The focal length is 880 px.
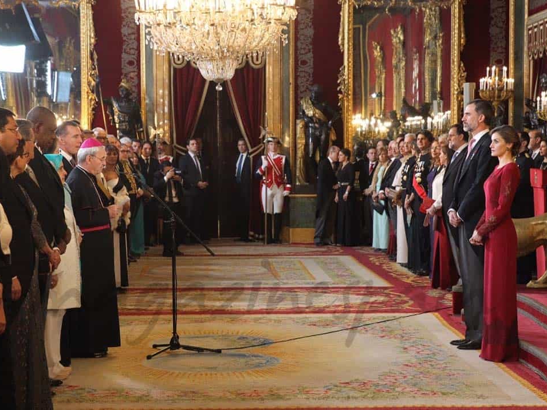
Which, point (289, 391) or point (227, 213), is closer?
point (289, 391)

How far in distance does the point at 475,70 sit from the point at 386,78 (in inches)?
61.1

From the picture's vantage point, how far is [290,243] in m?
15.1

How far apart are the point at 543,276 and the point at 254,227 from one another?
7.73 meters

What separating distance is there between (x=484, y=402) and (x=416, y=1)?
1098 centimetres

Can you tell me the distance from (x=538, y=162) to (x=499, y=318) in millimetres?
5336

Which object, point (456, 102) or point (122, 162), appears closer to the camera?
point (122, 162)

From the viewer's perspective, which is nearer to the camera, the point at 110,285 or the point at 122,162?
the point at 110,285

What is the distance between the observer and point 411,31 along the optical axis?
49.4ft

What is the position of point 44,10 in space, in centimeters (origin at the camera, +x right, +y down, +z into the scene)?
(-384, -326, 1476)

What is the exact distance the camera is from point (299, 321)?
775 cm

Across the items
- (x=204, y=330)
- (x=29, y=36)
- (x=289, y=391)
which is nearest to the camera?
(x=289, y=391)

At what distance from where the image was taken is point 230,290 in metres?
9.55

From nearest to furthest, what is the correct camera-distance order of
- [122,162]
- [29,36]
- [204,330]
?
1. [204,330]
2. [122,162]
3. [29,36]

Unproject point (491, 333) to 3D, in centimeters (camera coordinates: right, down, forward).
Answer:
(152, 90, 616)

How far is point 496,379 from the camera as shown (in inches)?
225

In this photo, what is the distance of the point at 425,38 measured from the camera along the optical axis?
49.3 feet

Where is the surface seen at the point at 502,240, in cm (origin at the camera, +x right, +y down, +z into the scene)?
(157, 24, 607)

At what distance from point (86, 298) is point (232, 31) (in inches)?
194

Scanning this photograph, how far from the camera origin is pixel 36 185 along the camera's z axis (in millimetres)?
5027

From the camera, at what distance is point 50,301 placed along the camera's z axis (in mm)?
5648

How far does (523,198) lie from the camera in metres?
9.68

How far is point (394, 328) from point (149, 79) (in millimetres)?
8917
